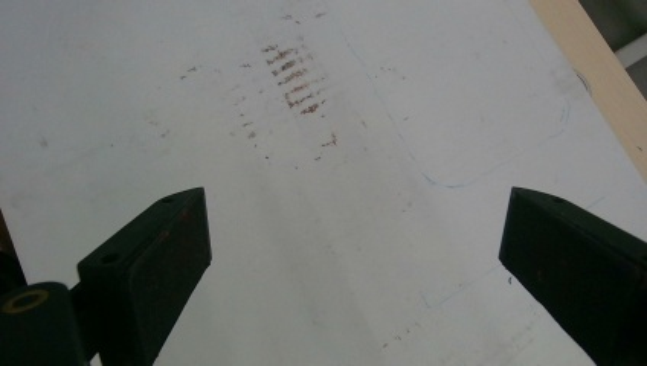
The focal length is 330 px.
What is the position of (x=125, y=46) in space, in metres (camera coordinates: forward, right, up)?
(0.274, -0.164, 0.113)

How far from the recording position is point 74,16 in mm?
273

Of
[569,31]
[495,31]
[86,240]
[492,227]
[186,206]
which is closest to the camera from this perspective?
[186,206]

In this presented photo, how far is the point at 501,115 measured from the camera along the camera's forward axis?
31.0cm

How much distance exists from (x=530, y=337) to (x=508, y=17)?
30.4cm

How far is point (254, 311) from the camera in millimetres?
244

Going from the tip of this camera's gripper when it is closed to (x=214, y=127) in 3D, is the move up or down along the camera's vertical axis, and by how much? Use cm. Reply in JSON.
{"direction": "up", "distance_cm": 5.1}

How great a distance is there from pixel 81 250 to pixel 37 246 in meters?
0.030

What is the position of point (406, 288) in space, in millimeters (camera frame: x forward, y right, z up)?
(263, 66, -85)

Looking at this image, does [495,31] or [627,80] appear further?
[627,80]

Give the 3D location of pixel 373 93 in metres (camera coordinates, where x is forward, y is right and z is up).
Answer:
(0.296, 0.045, 0.079)

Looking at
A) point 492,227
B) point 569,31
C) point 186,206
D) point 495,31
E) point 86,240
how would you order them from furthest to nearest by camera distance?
point 569,31 → point 495,31 → point 492,227 → point 86,240 → point 186,206

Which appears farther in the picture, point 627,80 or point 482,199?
point 627,80

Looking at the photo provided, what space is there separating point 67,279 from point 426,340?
0.877ft

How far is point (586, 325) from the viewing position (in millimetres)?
71

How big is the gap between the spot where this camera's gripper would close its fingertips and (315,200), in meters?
0.157

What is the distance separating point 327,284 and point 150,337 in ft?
0.655

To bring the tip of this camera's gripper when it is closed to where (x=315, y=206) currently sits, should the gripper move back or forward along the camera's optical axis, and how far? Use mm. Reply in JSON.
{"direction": "forward", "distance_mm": 155}

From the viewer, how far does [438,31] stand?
320 millimetres

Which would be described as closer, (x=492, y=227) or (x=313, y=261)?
(x=313, y=261)

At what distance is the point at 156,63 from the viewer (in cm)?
27.4

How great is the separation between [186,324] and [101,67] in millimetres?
214

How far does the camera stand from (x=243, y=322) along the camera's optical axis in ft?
0.793

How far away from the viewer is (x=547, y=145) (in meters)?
0.310

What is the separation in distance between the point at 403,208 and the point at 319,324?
11.4 cm

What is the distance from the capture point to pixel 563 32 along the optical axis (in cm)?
35.4

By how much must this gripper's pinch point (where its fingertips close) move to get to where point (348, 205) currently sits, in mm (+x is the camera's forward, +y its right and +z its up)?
(159, 12, -12)
